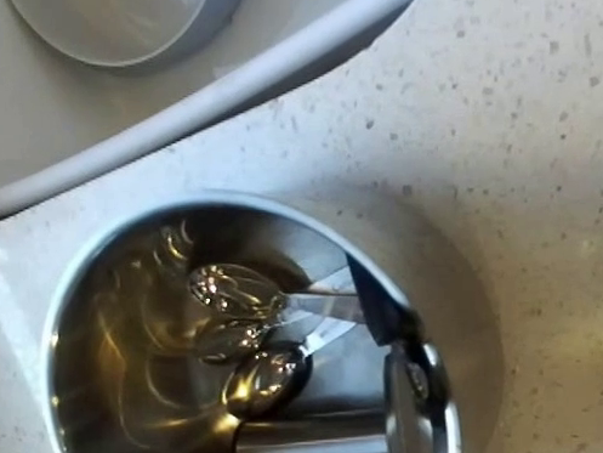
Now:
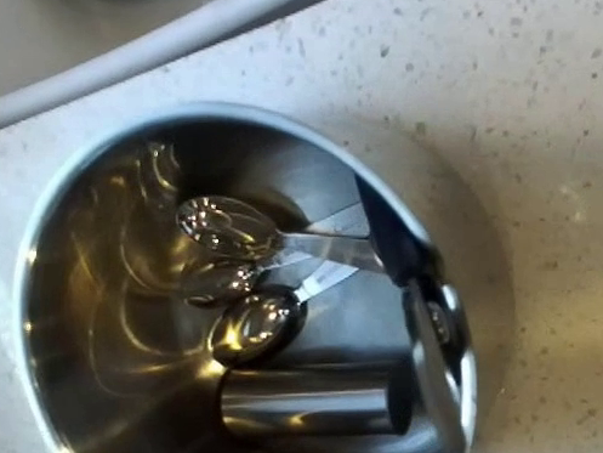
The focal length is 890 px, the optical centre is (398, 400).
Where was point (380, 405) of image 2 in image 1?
[381, 449]
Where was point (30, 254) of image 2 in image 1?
[53, 338]
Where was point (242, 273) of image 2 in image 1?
[250, 332]
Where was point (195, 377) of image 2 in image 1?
[212, 430]
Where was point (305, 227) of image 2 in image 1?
[306, 287]
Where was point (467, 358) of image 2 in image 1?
[450, 409]
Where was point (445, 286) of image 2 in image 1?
[426, 344]
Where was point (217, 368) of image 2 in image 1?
[232, 421]
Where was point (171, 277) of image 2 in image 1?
[186, 338]
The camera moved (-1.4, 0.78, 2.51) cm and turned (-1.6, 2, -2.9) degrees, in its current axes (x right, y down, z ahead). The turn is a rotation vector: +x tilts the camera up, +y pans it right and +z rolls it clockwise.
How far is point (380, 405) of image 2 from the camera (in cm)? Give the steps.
Match in image 1: (381, 449)
Lens distortion: small
Without the rotation = (381, 449) rotated by (1.6, -2, 2.9) degrees = (348, 422)
Disparity in x = 348 - 380 = -32 px
Pixels from centre = 348 - 398 = -50 px
Depth = (focal length * move right - pixels from centre * move ahead) / disparity = (890 * (-1.4) - (-50) * 2.51) / (-32) = (-1246 - (-125.5)) / (-32) = -1120.5 / (-32) = 35.0 cm
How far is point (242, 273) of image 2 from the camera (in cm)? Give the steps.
Match in image 1: (250, 332)
Lens distortion: small
Without the rotation = (250, 332) rotated by (1.6, -2, 2.9) degrees = (222, 298)
Disparity in y = 298 - 273 = 25 px
Pixels from centre = 298 - 400 = -102 px
Depth = (focal length * move down - pixels from centre * move ahead) / disparity = (890 * 0.78 - (-102) * 2.51) / 25 = (694.2 - (-256.02)) / 25 = 950.22 / 25 = 38.0 cm
